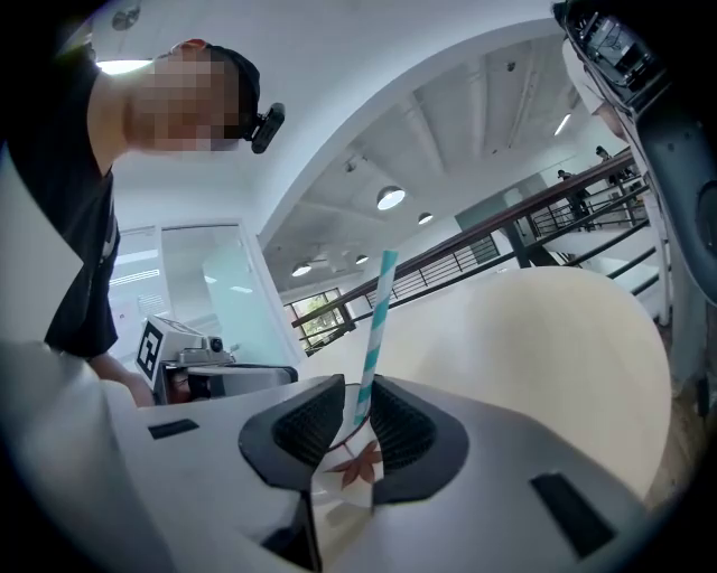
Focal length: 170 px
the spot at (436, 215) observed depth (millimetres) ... 5444
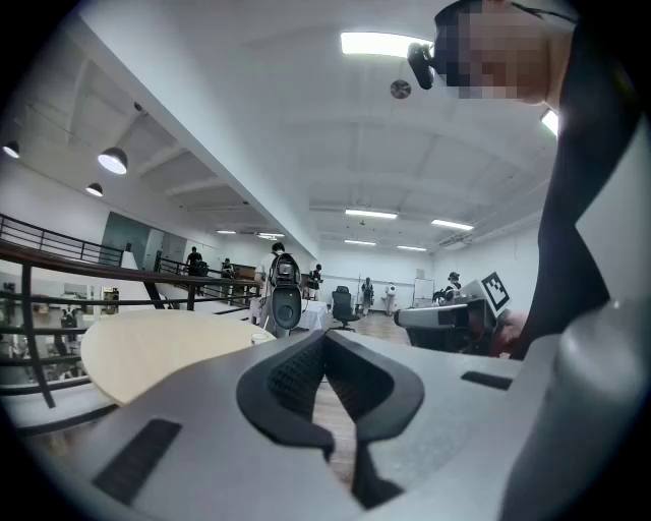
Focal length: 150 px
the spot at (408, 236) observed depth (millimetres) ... 6018
